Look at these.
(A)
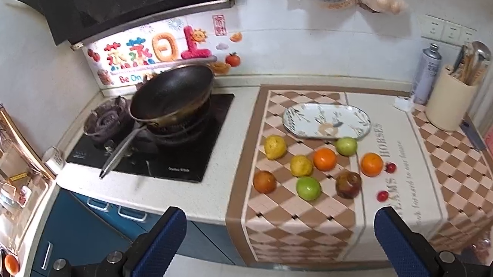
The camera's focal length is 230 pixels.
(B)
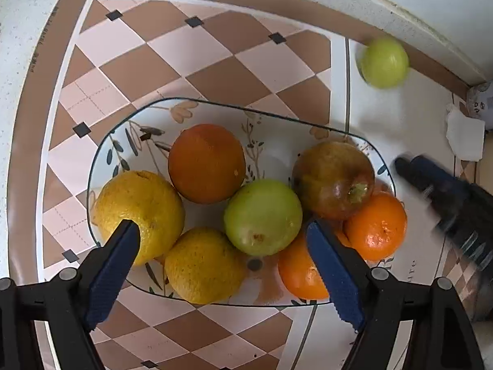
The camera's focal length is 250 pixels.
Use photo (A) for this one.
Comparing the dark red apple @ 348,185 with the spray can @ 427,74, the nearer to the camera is the dark red apple.
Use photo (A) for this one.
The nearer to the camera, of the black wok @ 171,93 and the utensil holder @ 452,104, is the utensil holder.
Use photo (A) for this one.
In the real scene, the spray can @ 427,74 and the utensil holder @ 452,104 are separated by 0.151 m, point to point.
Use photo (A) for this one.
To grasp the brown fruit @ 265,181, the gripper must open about 0.057 m.
